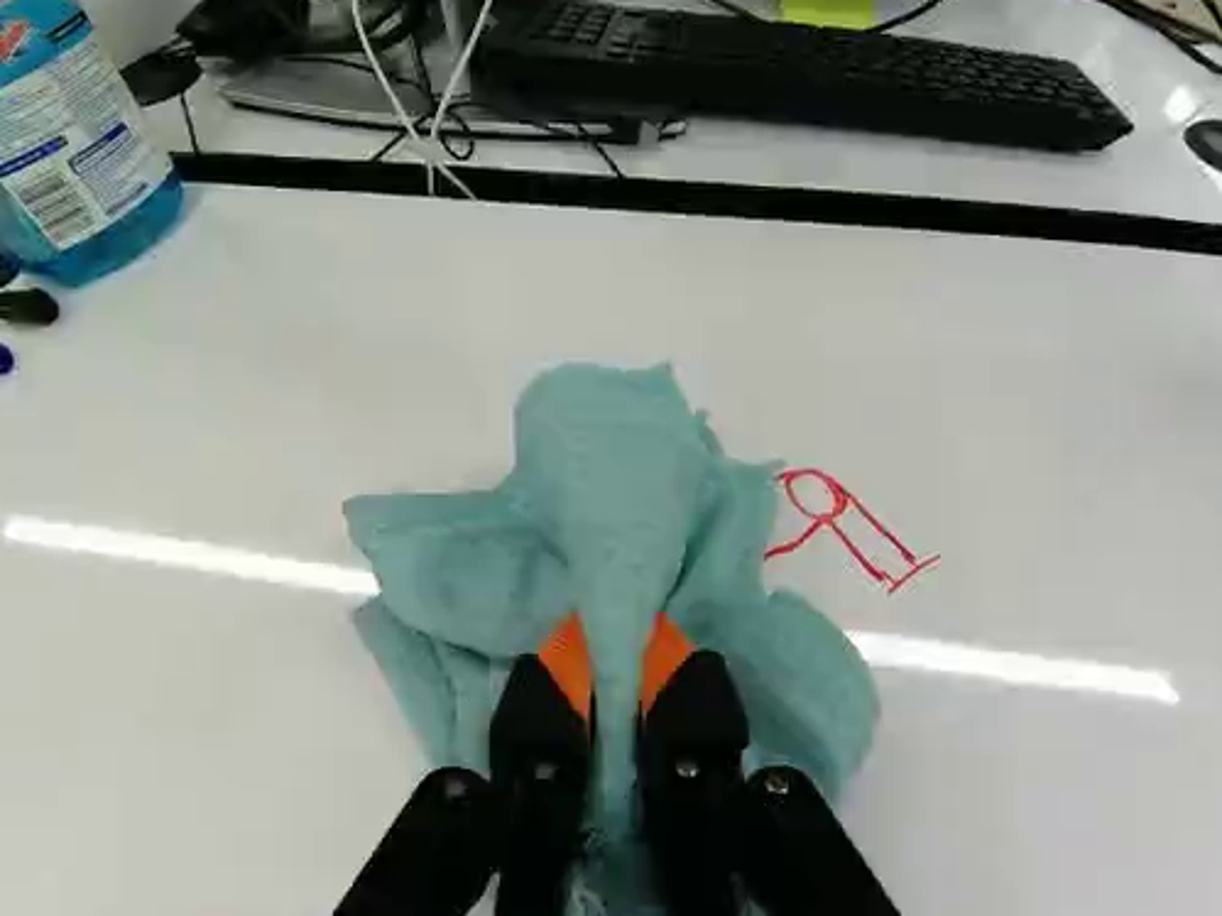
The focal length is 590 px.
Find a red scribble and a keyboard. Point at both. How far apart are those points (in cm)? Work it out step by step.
Red scribble: at (846, 500), depth ≈ 26.1 cm
Keyboard: at (579, 50), depth ≈ 39.0 cm
Gap across the image ≈ 33.7 cm
Depth gap = 39.0 − 26.1 = 12.9 cm
Distance = √(gap across the image² + depth gap²) = √(33.7² + 12.9²) = 36.1 cm
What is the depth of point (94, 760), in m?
0.20
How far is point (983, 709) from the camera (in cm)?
21.5
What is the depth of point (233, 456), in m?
0.27
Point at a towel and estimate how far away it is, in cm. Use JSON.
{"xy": [623, 520], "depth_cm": 17.5}
